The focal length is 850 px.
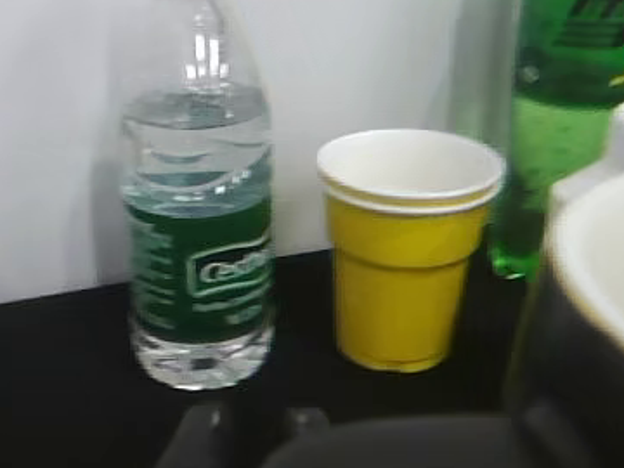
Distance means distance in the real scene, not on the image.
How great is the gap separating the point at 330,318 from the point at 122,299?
97mm

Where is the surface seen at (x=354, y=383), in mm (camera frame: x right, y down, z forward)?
(17, 59, 340)

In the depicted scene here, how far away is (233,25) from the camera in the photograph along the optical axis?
307 mm

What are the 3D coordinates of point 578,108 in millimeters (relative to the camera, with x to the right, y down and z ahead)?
(113, -54, 378)

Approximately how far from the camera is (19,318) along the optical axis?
37.3cm

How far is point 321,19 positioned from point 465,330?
0.155 metres

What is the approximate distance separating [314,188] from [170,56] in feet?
0.499

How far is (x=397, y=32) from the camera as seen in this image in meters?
0.418

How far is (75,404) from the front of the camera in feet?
1.049

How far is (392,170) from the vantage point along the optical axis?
1.207 ft

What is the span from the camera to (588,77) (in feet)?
1.222

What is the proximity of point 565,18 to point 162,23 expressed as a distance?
174mm

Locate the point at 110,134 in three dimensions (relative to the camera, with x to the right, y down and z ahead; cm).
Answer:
(-9.0, -4.5, 37.4)

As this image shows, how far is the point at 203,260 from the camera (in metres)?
0.306

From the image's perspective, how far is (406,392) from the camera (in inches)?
13.25

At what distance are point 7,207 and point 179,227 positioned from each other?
11.1 cm

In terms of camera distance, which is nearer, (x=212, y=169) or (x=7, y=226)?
(x=212, y=169)

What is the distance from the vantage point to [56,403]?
0.320 m

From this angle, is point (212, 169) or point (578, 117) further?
point (578, 117)

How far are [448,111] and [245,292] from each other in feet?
0.594

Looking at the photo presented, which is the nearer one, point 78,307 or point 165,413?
point 165,413
